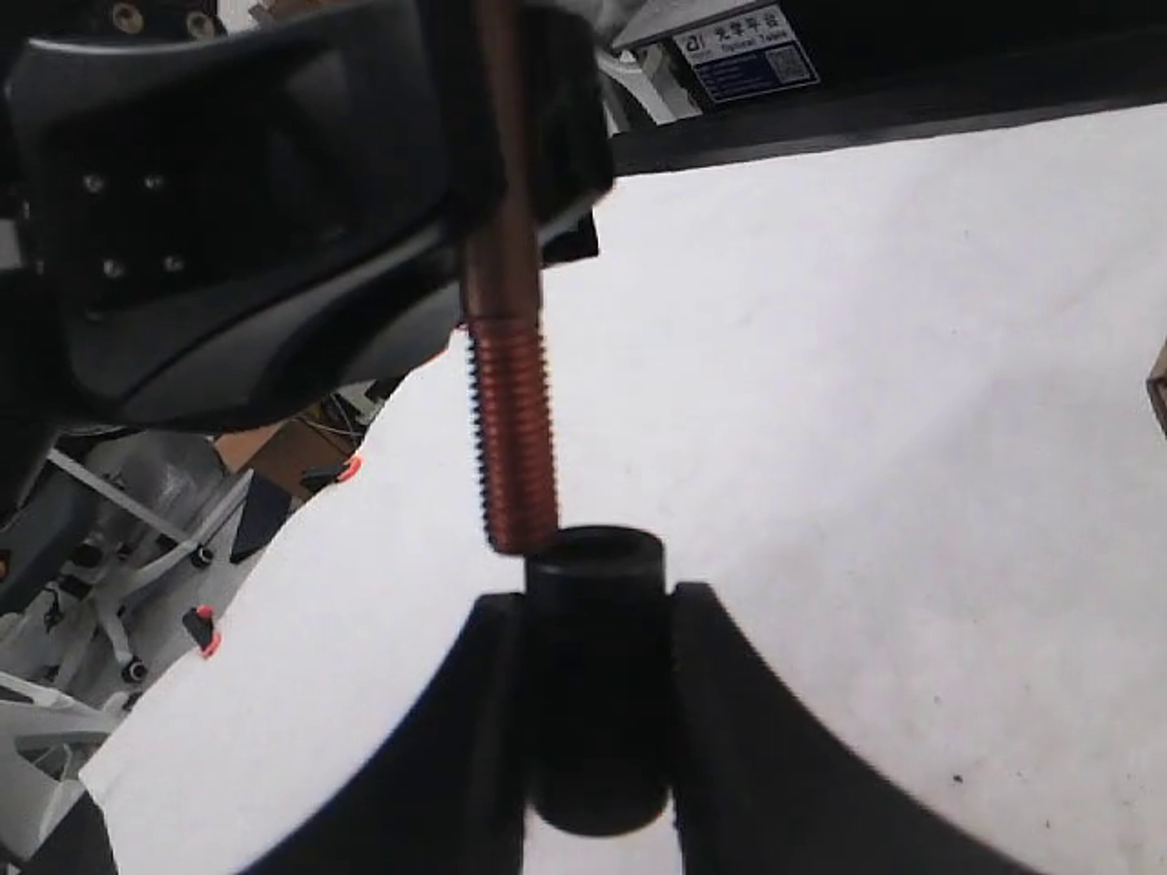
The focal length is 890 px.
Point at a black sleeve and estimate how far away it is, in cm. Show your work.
Pixel: (593, 700)
Edge pixels: (593, 525), (605, 835)
Apparent size = √((605 − 593)² + (835 − 525)²) = 310 px
Physical size ≈ 3.6 cm
Distance = focal length × physical size ÷ apparent size = 890 × 3.6 ÷ 310 = 10.3 cm
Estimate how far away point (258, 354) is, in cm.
12.6
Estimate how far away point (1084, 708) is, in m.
0.270
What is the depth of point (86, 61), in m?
0.115
